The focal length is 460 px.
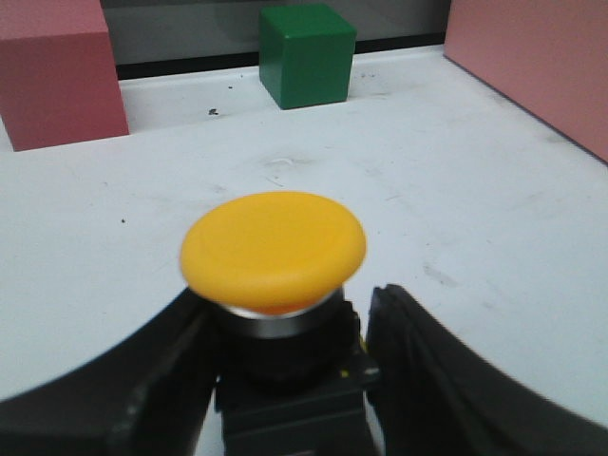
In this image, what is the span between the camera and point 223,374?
110 millimetres

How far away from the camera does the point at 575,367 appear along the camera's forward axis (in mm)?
172

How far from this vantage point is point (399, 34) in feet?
1.283

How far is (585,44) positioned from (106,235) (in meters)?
0.277

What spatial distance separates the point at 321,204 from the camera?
4.43 inches

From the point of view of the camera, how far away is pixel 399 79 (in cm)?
35.3

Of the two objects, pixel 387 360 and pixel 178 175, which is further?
pixel 178 175

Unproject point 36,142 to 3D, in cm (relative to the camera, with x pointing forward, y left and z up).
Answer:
(25.0, 14.3, 3.5)

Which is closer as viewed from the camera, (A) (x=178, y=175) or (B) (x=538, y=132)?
(A) (x=178, y=175)

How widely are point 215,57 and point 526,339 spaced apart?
273 millimetres

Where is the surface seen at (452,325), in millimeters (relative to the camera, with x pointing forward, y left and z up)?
(183, -58, -46)

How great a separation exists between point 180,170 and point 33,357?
0.115 metres

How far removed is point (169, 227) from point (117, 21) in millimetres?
164

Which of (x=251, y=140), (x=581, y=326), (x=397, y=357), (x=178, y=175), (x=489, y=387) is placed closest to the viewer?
(x=489, y=387)

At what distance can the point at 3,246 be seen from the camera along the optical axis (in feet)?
0.647

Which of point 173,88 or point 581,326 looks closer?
point 581,326

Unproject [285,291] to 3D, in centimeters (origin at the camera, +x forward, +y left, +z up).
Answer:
(9.3, 0.4, -1.7)

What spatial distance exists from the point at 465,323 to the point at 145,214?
0.487 ft

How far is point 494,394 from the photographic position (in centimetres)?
7.3

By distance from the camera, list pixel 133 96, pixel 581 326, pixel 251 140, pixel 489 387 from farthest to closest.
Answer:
pixel 133 96, pixel 251 140, pixel 581 326, pixel 489 387

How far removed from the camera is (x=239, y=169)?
25.2 centimetres

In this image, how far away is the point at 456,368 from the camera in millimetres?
80

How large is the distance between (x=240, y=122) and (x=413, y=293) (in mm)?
155
